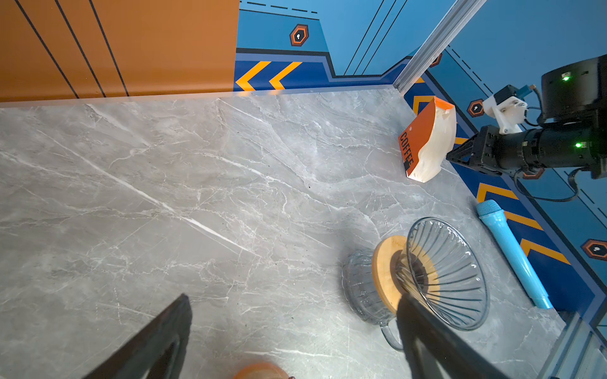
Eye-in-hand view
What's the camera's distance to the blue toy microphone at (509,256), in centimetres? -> 50.3 centimeters
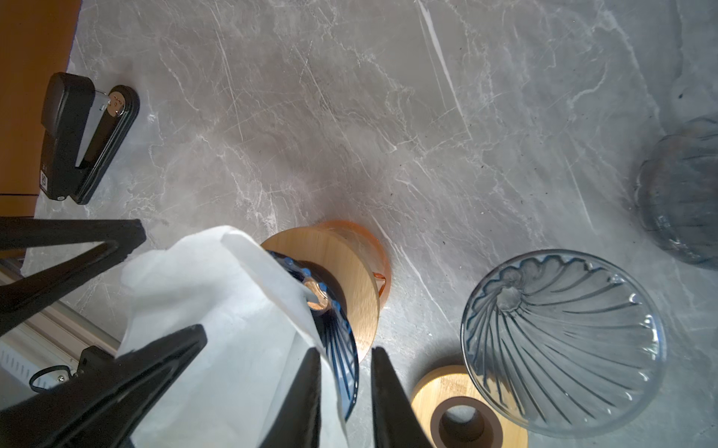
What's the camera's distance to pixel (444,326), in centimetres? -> 25.5 centimeters
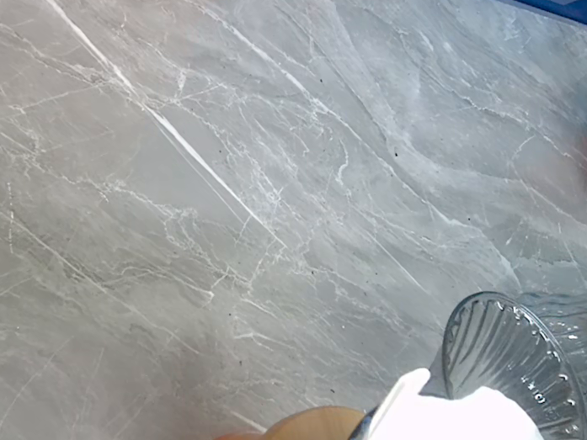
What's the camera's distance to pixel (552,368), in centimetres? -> 38.0 centimeters
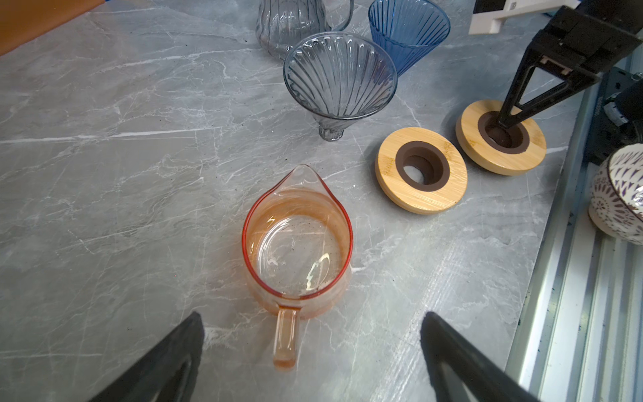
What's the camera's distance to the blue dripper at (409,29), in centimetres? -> 30.0 centimeters
